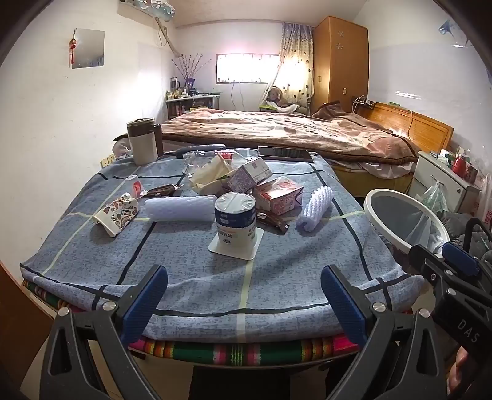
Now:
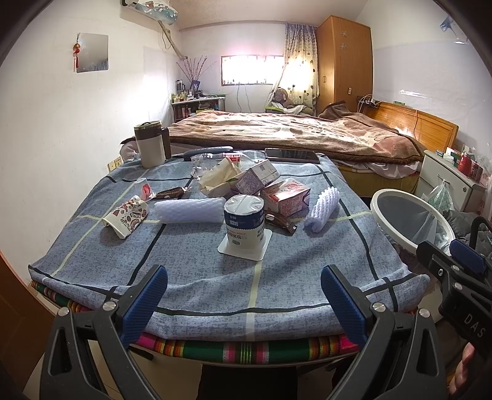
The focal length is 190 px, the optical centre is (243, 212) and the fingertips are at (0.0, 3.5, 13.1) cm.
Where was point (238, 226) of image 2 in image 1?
[229, 224]
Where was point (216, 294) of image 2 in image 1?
[206, 294]
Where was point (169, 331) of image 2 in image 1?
[159, 332]
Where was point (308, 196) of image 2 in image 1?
[301, 195]
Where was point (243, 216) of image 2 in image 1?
[234, 214]
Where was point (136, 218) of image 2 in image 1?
[126, 216]
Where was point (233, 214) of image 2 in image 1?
[224, 212]
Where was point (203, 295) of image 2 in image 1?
[193, 295]
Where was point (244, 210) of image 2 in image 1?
[234, 208]
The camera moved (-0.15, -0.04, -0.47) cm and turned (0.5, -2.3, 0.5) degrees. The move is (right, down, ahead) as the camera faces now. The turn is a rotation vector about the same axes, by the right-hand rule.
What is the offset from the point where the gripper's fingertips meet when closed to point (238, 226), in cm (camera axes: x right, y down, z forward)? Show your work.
Match in image 1: (229, 224)
Lens distortion: small
Corrected for the turn = (229, 224) rotated by (-0.5, 2.3, -0.5) degrees = (237, 226)
Shift in x = 237 - 238 = -1 px, too small to triangulate
Depth ≈ 21.4 cm
Right of the camera = (x - centre x) * depth / focal length = (238 - 243) * 21.4 / 190 = -0.6 cm
Down from the camera = (y - centre y) * depth / focal length = (226 - 212) * 21.4 / 190 = 1.6 cm
Offset = (right, down, depth) - fingertips = (-0.6, 1.6, 21.4) - (0.0, 3.5, 13.1) = (-0.6, -1.9, 8.3) cm
Is that point where the fingertips would close? no
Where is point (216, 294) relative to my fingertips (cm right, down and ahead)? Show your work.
Match in image 1: (206, 294)
Lens distortion: small
Corrected for the turn = (206, 294) rotated by (-0.5, 2.3, -0.5) degrees = (214, 296)
Shift in x = 214 - 216 = -2 px, too small to triangulate
Depth ≈ 17.2 cm
Right of the camera ≈ -2.6 cm
Down from the camera ≈ 8.0 cm
Offset = (right, down, depth) - fingertips = (-2.6, 8.0, 17.2) - (0.0, 3.5, 13.1) = (-2.6, 4.5, 4.1) cm
Is that point where the fingertips would close? no
